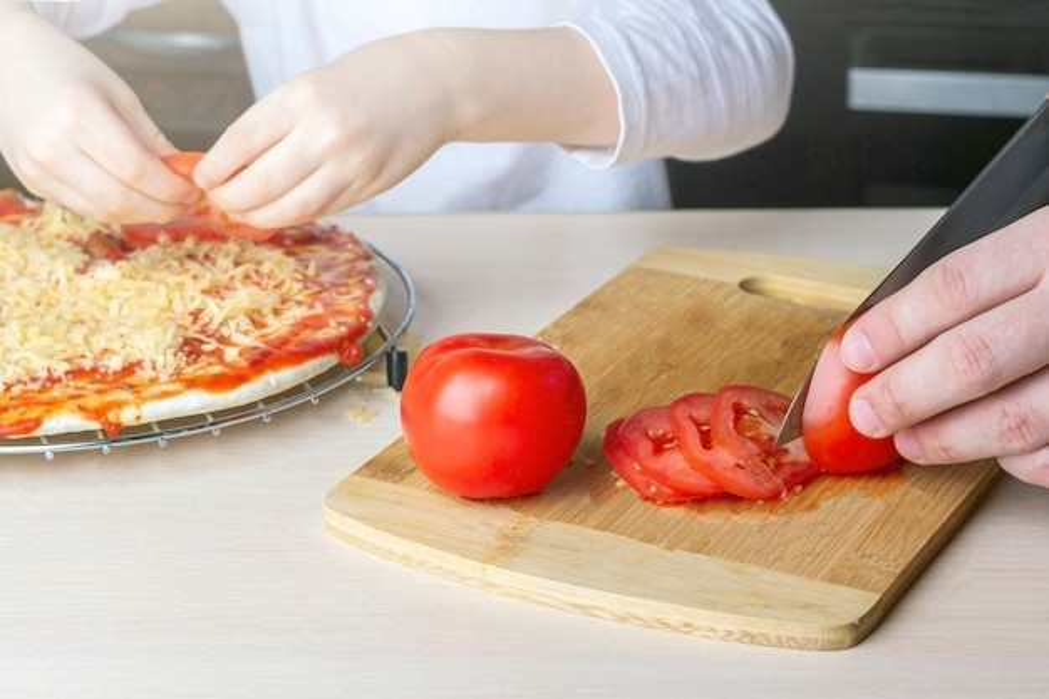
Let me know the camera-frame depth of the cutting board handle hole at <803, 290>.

around 1180mm

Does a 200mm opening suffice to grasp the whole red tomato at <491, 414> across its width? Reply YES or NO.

YES

